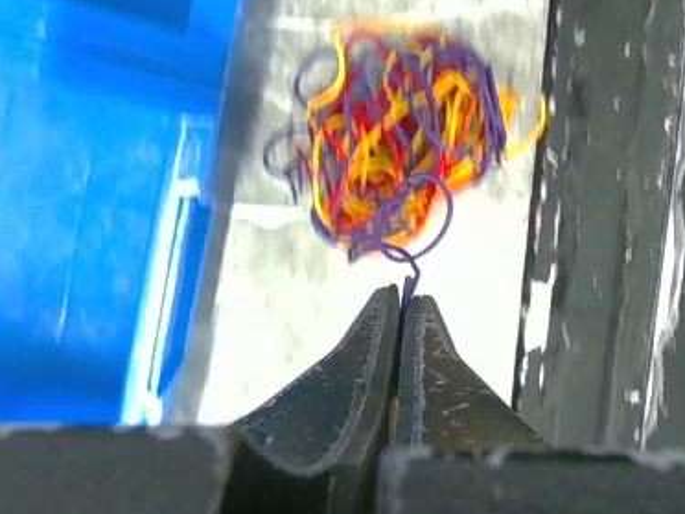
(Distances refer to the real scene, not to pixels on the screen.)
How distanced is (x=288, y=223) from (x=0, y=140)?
0.12 m

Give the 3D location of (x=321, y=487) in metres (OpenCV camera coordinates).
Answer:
(-0.001, 0.015, 0.049)

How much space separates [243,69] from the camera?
12.02 inches

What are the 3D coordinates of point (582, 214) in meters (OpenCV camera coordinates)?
(0.109, -0.019, 0.315)

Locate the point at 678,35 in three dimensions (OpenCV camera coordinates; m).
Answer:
(0.150, -0.099, 0.301)

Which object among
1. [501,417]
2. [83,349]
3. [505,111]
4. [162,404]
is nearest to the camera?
[501,417]

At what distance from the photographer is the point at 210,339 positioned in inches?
12.77

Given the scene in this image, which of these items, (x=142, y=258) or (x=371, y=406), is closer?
(x=371, y=406)

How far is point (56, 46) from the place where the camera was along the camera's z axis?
19.8 cm

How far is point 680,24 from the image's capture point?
0.987 ft

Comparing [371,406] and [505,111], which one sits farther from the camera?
[505,111]

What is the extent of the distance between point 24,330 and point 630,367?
0.876 ft

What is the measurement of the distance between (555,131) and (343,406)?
250 millimetres

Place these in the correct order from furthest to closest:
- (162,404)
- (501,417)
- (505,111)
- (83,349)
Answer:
1. (83,349)
2. (505,111)
3. (162,404)
4. (501,417)

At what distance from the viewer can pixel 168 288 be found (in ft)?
0.87

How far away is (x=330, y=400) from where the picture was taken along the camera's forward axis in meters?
0.09

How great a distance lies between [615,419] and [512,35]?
0.18m

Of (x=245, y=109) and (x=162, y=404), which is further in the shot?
(x=245, y=109)

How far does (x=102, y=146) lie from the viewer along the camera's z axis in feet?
1.01

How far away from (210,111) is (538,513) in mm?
233

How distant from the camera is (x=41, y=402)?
31.0 cm

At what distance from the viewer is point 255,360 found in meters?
0.33

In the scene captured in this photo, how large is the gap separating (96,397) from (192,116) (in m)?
0.14
